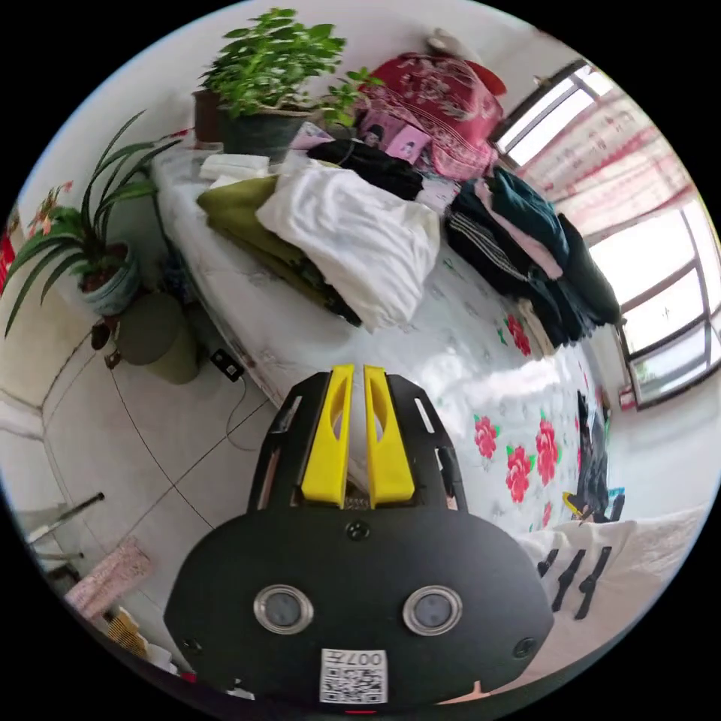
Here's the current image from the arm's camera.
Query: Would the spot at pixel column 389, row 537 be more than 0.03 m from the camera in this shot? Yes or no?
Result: yes
